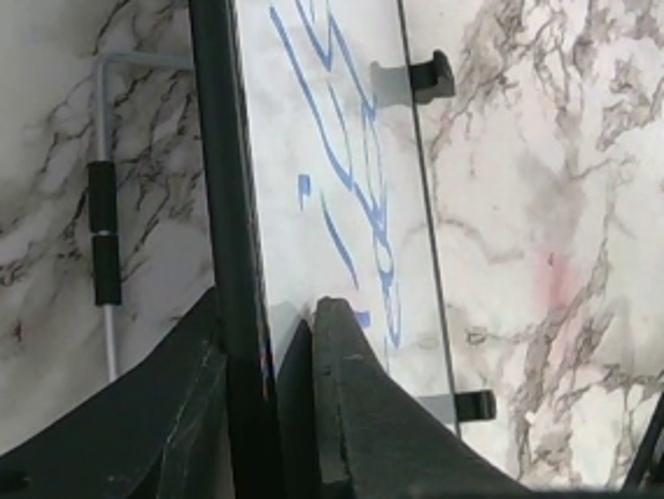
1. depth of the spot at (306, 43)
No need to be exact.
The spot at (306, 43) sits about 18 centimetres away.
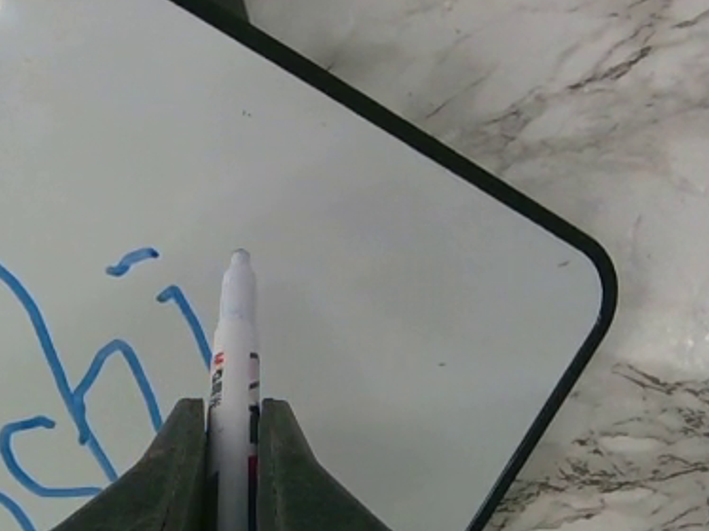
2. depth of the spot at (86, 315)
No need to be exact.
The spot at (86, 315) sits about 20 centimetres away.
